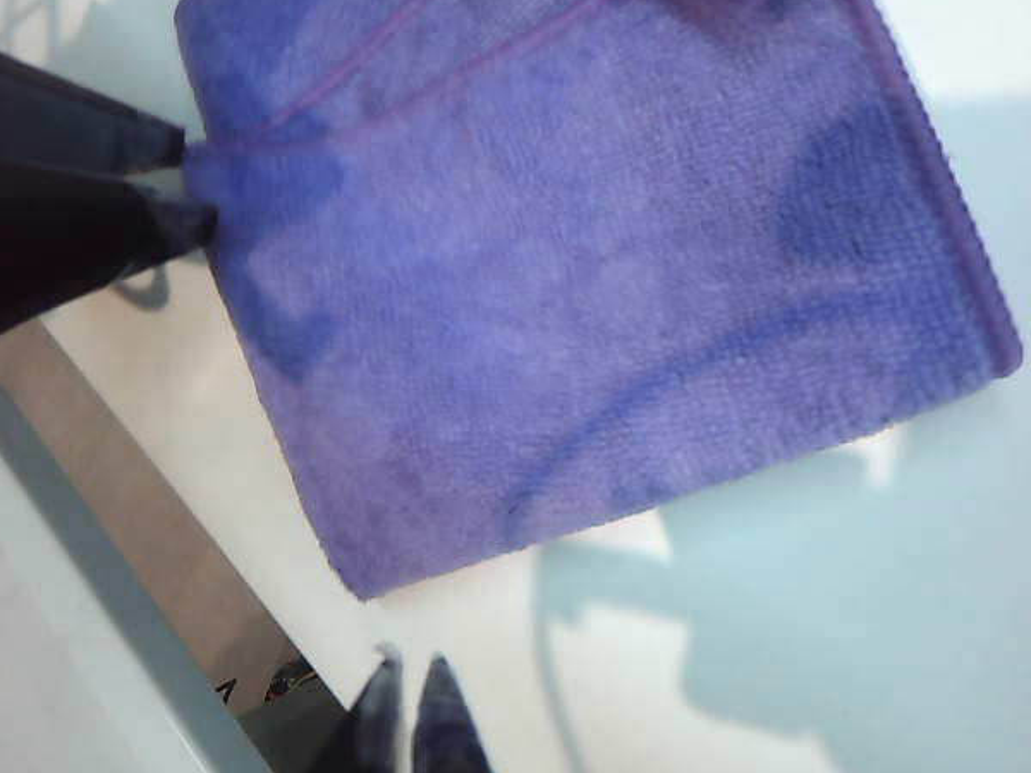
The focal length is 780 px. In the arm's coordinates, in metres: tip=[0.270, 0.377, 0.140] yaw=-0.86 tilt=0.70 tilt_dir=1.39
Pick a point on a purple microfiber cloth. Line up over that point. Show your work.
Purple microfiber cloth: pixel (631, 249)
Where the gripper would land: (643, 521)
Offset right in the image ≈ -0.002 m
Offset up in the image ≈ 0.059 m
Image right, in the arm's axes = (cos(yaw), sin(yaw)) = (cos(-0.86), sin(-0.86)) = (0.652, -0.758)
Image up, in the arm's axes = (-sin(yaw), cos(yaw)) = (0.758, 0.652)
Move = offset right × image right + offset up × image up = -0.002 × (0.652, -0.758) + 0.059 × (0.758, 0.652) = (0.043, 0.040) m
Goal = tip + move = (0.270, 0.377) + (0.043, 0.040) = (0.313, 0.417) m
Distance to move = √(0.043² + 0.040²) = 0.059 m
Already lined up (within 0.02 m)? 0.059 ≥ 0.02, so no
